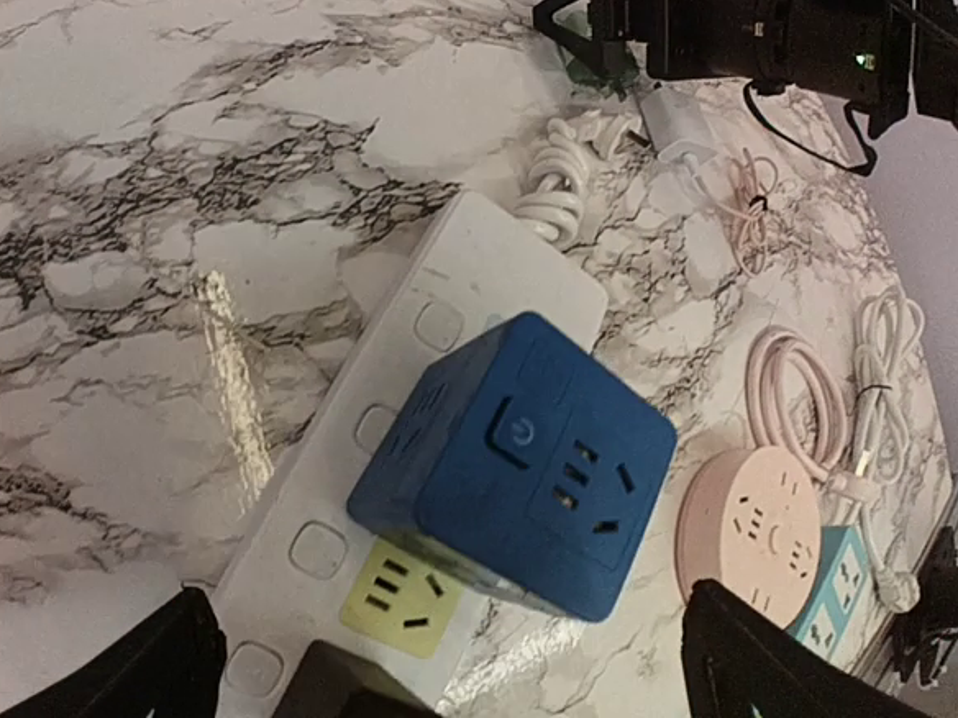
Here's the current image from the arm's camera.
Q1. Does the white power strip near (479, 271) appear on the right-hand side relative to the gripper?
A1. Yes

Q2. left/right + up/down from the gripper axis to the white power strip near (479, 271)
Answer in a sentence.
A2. Aligning the claw with the white power strip near (479, 271) in gripper coordinates takes 0.011 meters to the right and 0.025 meters up.

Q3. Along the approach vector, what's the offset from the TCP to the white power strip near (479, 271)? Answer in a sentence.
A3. Measured along the approach axis, the fingertips are short of the white power strip near (479, 271) by 0.131 meters.

